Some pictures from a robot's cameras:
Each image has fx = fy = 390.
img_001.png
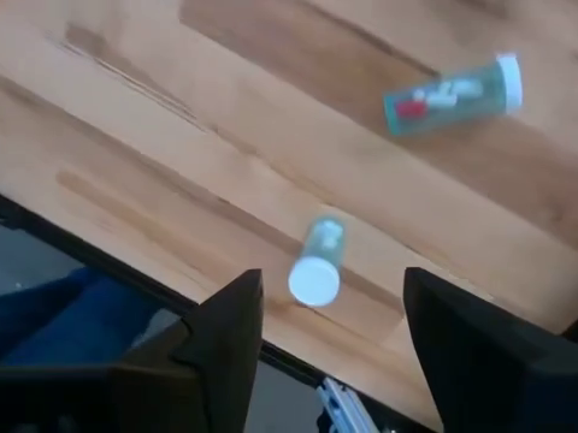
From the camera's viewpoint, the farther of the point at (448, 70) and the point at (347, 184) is the point at (347, 184).
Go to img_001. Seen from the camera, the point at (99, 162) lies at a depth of 27.4 centimetres.
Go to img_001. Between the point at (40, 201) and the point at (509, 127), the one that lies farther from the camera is the point at (40, 201).
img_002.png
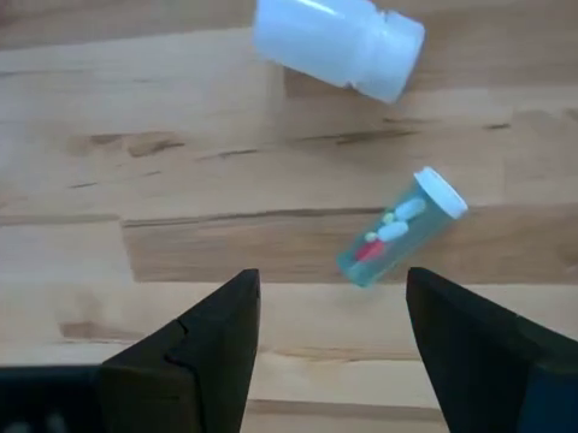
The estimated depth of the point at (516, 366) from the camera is 5.9 centimetres.
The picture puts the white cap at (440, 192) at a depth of 16.7 centimetres.
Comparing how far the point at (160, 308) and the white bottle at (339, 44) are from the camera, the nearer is the white bottle at (339, 44).
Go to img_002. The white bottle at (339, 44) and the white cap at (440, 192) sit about 7.5 centimetres from each other.
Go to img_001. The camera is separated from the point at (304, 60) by 21.6 centimetres.
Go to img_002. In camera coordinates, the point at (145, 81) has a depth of 19.3 centimetres.
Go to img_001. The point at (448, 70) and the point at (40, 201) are 29.8 centimetres apart.
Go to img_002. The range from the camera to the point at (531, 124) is 16.9 centimetres.
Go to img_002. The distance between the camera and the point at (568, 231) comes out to 18.3 centimetres.
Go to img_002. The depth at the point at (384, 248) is 19.5 centimetres.
